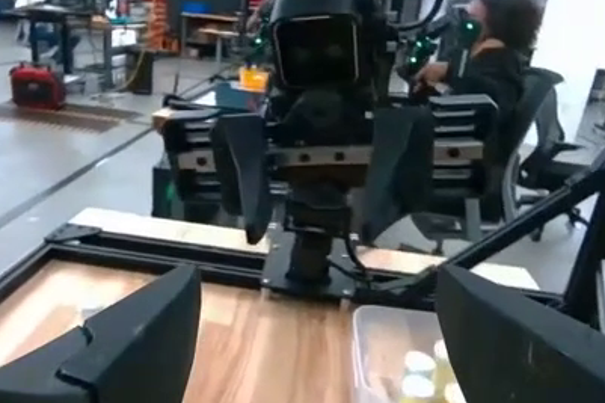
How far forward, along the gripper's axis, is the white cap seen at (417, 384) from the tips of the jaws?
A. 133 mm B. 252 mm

B. 252 mm

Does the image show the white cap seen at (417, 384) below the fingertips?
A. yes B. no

A. yes

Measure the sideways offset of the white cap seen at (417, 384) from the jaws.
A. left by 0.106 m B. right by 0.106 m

B. right by 0.106 m

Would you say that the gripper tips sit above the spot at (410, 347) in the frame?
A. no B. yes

B. yes

